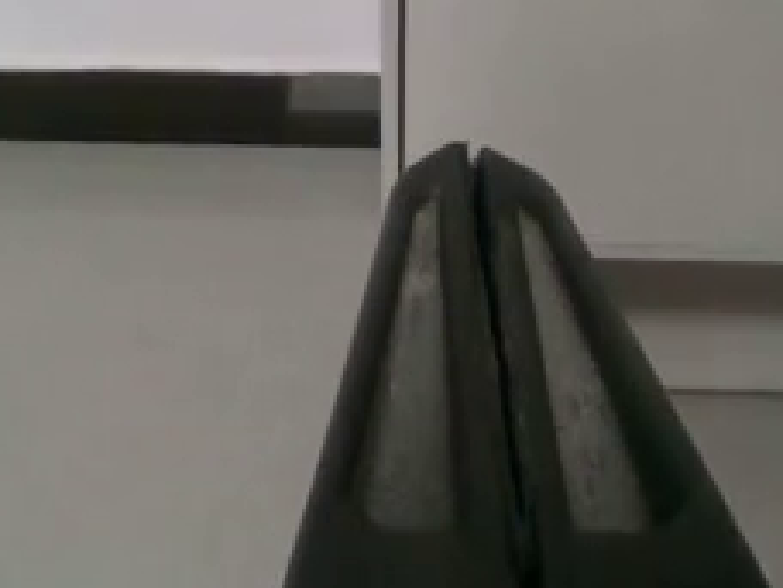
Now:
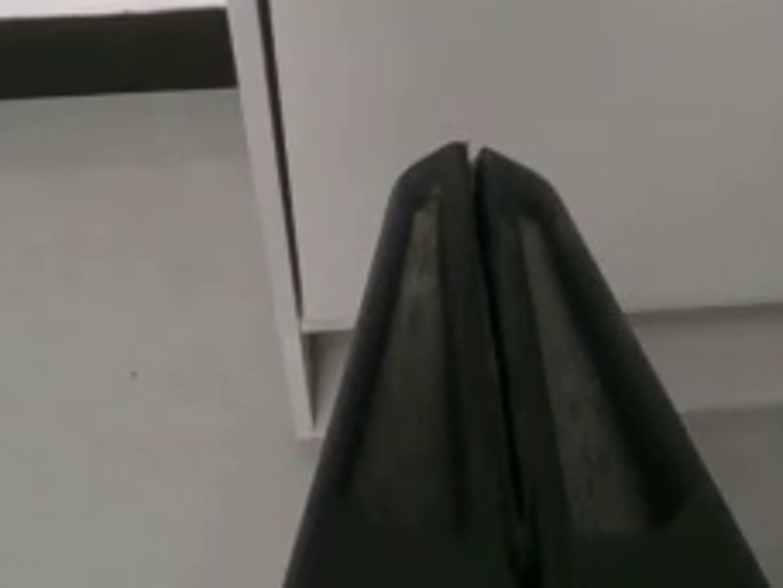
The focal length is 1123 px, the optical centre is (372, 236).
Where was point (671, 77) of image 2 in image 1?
[673, 31]
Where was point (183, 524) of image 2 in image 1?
[298, 436]
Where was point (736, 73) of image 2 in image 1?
[718, 32]
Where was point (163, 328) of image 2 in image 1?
[289, 300]
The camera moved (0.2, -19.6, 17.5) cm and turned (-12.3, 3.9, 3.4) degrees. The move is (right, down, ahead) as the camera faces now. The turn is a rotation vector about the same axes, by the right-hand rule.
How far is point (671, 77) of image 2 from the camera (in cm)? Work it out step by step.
Same point in image 1: (673, 31)
Lens distortion: small
Corrected for the turn = (673, 31) rotated by (12.3, -3.9, -3.4) degrees = (589, -244)
Shift in y = -244 - 77 = -321 px
Pixels from centre = -244 - 236 = -480 px
Depth = (focal length × move down - pixels from centre × move ahead) / shift = (1123 × (-19.6) - (-480) × 17.5) / (-321) = (-22010.8 - (-8400)) / (-321) = -13610.8 / (-321) = 42.4 cm
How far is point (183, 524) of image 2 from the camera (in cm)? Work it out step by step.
Same point in image 1: (298, 436)
Lens distortion: small
Corrected for the turn = (298, 436) rotated by (12.3, -3.9, -3.4) degrees = (227, 200)
Shift in y = 200 - 524 = -324 px
Pixels from centre = 200 - 236 = -36 px
Depth = (focal length × move down - pixels from centre × move ahead) / shift = (1123 × (-19.6) - (-36) × 17.5) / (-324) = (-22010.8 - (-630)) / (-324) = -21380.8 / (-324) = 66.0 cm
